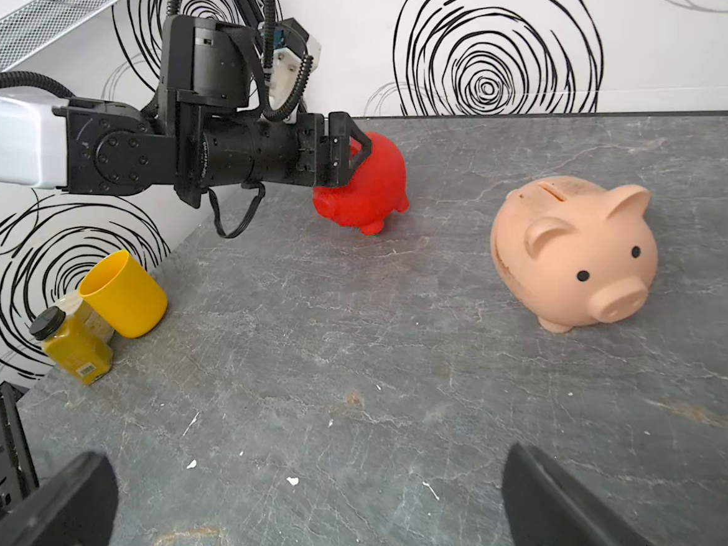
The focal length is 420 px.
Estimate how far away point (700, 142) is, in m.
0.417
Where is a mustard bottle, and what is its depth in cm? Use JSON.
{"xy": [75, 344], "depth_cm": 54.0}
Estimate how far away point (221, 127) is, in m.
0.344
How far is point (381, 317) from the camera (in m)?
0.438
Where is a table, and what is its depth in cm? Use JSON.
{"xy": [346, 357], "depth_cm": 42.1}
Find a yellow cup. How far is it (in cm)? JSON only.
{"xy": [125, 296], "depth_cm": 56.4}
